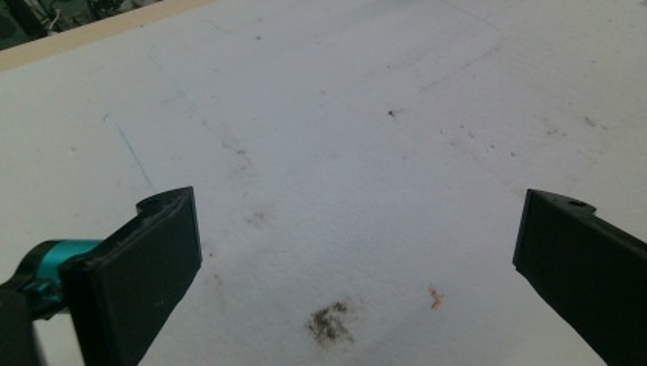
Question: How long would a straight line from the surface at 530,98 to the surface at 540,104 be? (Unit: mm) A rough figure will do.
Answer: 9

Question: In this picture, how far from the camera is the surface at 20,223? (Unit: mm) A rough figure will do.
Answer: 196

Question: Determine whether the surface at 530,98 is located at a distance greater than 390 mm from the camera.
Answer: no

Question: How much deeper does the surface at 162,90 sit in the image than the surface at 638,186? (Unit: mm) A rough figure will do.
Answer: 62

